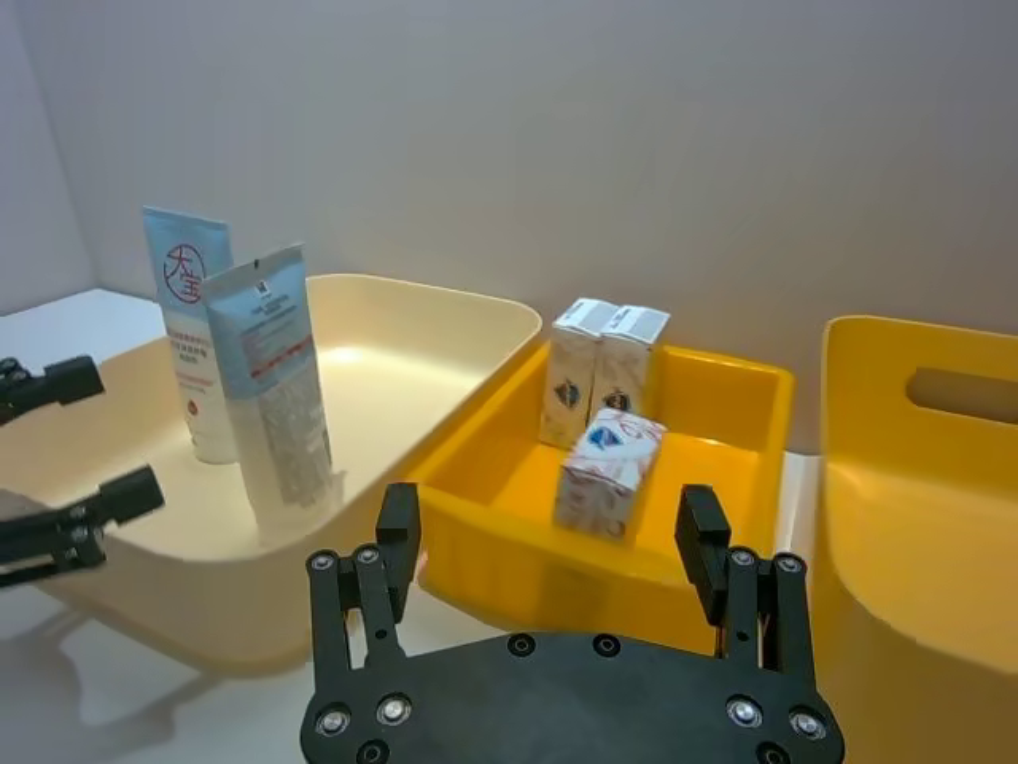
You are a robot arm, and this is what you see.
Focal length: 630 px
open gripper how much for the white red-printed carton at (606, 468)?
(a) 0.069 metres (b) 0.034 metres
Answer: (b)
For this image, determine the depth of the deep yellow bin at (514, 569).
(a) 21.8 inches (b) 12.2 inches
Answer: (b)
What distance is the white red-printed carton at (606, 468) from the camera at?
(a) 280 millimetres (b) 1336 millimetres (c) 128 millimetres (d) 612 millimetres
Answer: (a)
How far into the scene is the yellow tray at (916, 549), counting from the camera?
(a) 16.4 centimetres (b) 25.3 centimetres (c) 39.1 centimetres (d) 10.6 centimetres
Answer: (c)
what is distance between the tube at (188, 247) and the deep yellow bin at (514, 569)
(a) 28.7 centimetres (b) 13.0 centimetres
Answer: (a)
